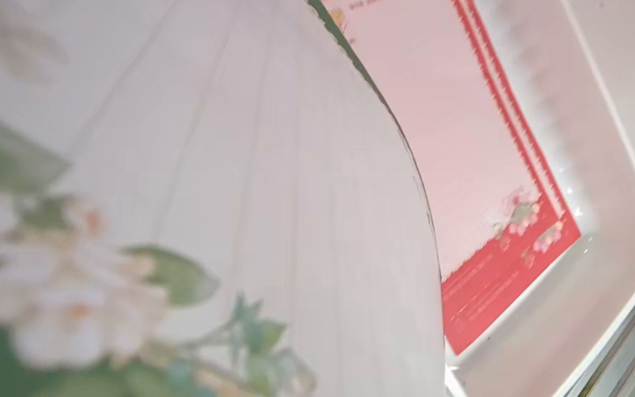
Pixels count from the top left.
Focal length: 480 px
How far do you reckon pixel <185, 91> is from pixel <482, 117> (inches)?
14.4 inches
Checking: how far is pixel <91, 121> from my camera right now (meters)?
0.059 meters
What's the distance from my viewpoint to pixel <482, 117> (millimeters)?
393 millimeters
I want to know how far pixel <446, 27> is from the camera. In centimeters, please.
39.2 centimeters
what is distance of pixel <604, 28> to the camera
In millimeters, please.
458 millimeters
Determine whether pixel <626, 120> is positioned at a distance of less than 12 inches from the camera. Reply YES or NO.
NO
